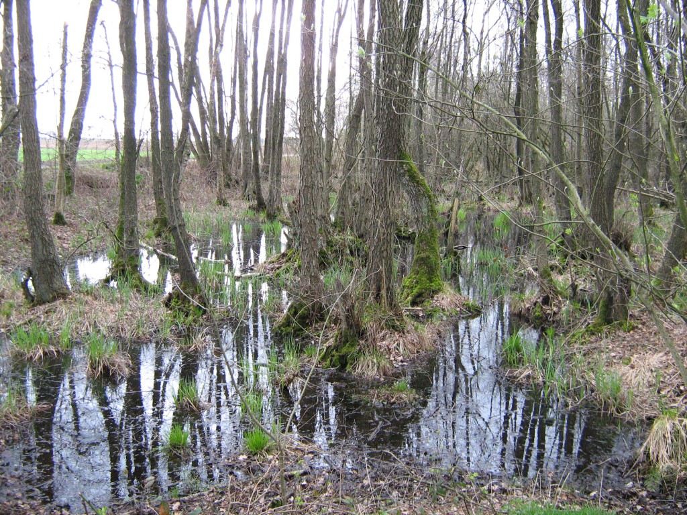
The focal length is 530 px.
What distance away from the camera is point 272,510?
377cm

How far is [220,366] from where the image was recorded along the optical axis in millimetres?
7195

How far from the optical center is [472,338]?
8.30 meters

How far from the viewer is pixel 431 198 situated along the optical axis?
9.01 meters

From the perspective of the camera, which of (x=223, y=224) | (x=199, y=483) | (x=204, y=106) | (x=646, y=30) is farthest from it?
(x=204, y=106)

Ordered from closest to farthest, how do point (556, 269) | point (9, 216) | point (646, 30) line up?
point (646, 30)
point (556, 269)
point (9, 216)

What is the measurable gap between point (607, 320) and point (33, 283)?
861cm

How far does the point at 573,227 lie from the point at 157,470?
768cm

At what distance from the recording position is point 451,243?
521 inches

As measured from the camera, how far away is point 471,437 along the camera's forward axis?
5.29m

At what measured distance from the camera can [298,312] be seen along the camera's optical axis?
834 centimetres

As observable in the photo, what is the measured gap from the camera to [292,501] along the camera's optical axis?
13.4 ft

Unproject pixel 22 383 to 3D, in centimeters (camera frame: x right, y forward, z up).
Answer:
(-387, 636, -152)

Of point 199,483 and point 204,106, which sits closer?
point 199,483

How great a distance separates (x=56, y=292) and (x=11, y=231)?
20.7 ft

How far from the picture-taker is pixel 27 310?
26.7 feet

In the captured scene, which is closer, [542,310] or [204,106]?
[542,310]

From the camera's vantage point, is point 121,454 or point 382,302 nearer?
point 121,454

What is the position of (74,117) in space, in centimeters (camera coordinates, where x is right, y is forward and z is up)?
(-846, 1659, 443)

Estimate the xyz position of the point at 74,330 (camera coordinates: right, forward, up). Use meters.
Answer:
(-3.96, 7.74, -1.07)

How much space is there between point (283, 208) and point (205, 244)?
14.7ft

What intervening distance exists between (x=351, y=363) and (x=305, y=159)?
3220 millimetres

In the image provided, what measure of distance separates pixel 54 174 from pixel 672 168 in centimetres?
1927
